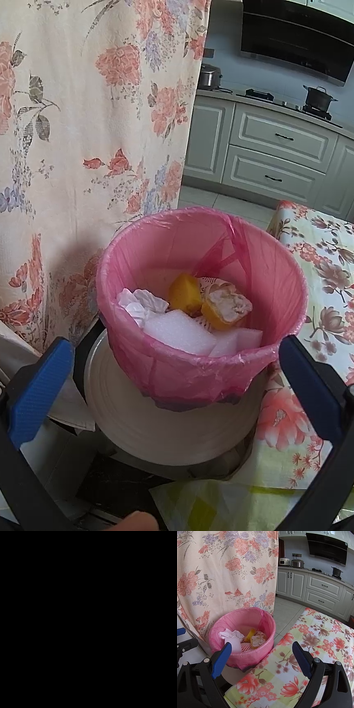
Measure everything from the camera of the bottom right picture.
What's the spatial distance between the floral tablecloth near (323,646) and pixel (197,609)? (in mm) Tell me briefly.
The distance separating the floral tablecloth near (323,646) and pixel (197,609) is roughly 522 mm.
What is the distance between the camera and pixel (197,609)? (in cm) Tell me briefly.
In camera coordinates, pixel (197,609) has a depth of 24.9 cm.
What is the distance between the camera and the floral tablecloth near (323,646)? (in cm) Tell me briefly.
The z-distance from the camera to the floral tablecloth near (323,646) is 26.7 cm.
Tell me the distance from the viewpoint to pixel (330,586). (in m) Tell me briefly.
Pixel (330,586) sits 1.086 m from the camera.
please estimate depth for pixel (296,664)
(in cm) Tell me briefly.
In camera coordinates, pixel (296,664) has a depth of 23.1 cm.
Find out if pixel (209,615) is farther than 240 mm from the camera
yes
